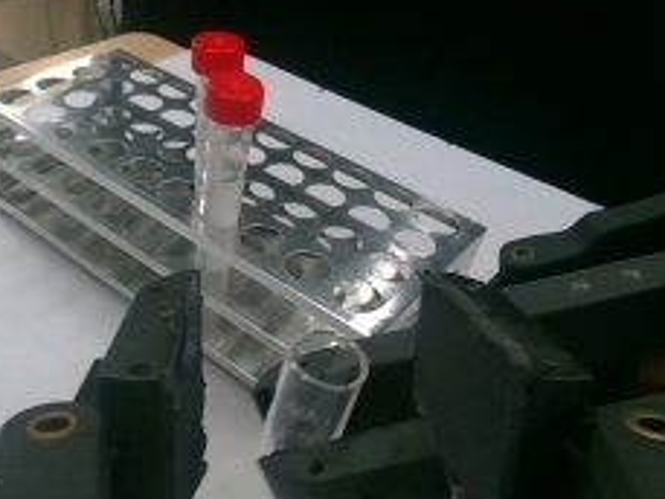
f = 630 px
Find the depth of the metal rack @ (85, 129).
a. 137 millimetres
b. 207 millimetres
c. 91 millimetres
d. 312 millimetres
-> d.
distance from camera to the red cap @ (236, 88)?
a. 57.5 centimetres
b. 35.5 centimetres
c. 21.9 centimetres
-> c.
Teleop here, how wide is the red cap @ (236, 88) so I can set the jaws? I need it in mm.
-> 19 millimetres
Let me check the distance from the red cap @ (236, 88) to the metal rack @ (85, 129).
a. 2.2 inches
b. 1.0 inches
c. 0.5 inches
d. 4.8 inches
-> d.
